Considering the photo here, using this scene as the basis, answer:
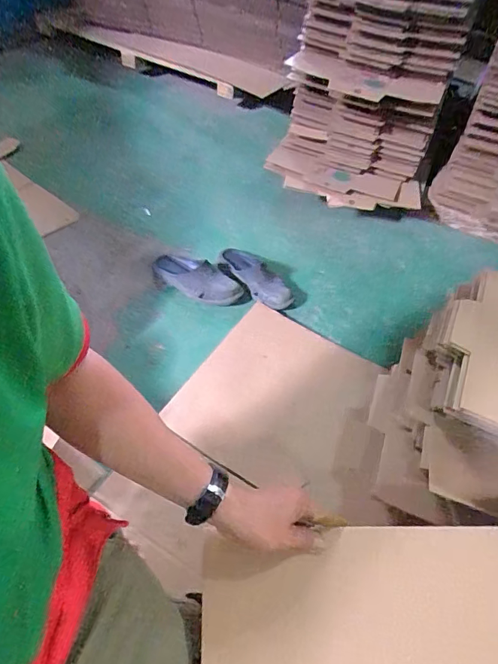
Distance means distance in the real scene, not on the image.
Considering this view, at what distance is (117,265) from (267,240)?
1.502ft

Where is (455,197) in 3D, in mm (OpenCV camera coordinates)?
(660, -430, 1394)

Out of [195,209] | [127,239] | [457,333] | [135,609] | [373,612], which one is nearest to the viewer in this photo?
[135,609]

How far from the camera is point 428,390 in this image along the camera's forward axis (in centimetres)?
80.4

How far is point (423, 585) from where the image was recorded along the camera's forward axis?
1.543 ft

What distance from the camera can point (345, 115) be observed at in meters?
1.19

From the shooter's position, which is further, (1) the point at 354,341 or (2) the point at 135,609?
(1) the point at 354,341

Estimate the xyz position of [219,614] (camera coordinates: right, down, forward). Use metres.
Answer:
(-0.029, 0.280, 0.433)

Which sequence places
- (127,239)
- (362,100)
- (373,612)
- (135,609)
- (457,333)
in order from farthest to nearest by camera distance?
(127,239) → (362,100) → (457,333) → (373,612) → (135,609)

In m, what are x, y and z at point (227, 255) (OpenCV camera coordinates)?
(-0.057, -0.207, 1.172)

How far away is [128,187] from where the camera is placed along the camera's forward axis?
4.930 ft

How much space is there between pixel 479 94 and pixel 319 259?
599 millimetres

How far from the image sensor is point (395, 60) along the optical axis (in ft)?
3.61

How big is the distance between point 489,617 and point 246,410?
558mm

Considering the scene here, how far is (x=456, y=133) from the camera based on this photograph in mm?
1258

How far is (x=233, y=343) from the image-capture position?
103.9 centimetres

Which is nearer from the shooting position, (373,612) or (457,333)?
(373,612)

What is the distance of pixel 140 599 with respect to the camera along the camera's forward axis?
41.0cm

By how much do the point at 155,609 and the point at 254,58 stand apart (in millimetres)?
1963

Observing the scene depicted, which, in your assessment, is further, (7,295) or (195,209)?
(195,209)

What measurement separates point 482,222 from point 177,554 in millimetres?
1326

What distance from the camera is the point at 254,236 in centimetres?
136.2

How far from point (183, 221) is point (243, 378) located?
684mm
